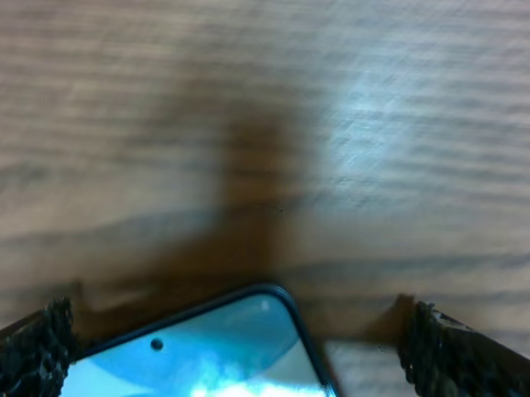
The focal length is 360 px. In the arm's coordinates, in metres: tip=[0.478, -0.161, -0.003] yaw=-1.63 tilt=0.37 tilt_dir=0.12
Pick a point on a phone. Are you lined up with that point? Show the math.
Phone: pixel (231, 349)
Going straight down, the gripper lands at: (239, 323)
Error right in the image ~ -0.003 m
Error up in the image ~ -0.007 m
Image right, in the arm's axes = (cos(yaw), sin(yaw)) = (cos(-1.63), sin(-1.63)) = (-0.059, -0.998)
Image up, in the arm's axes = (-sin(yaw), cos(yaw)) = (0.998, -0.059)
Move = error right * image right + error up * image up = -0.003 * (-0.059, -0.998) + (-0.007) * (0.998, -0.059) = (-0.007, 0.003) m
Goal = tip + move = (0.478, -0.161) + (-0.007, 0.003) = (0.471, -0.158) m
Length of the move = sqrt((-0.007)**2 + 0.003**2) = 0.008 m
Lined up (within 0.02 m)? 0.008 < 0.02, so yes
